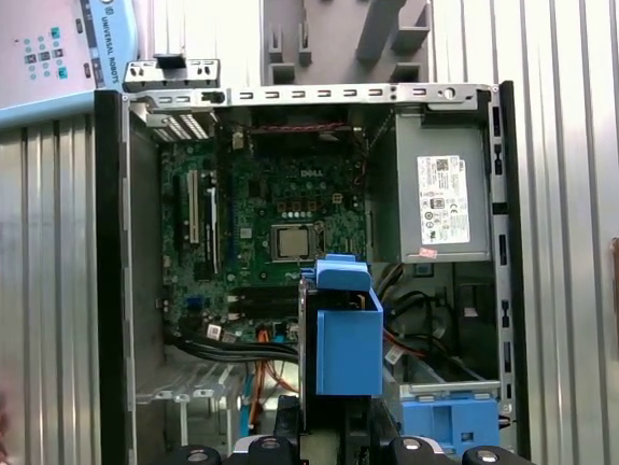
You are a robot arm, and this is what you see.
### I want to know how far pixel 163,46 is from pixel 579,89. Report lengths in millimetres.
534 millimetres

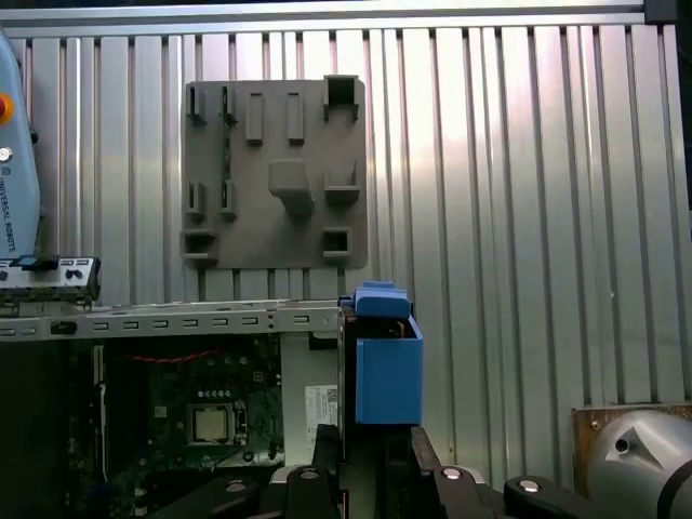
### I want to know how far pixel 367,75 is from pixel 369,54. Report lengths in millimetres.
26 millimetres

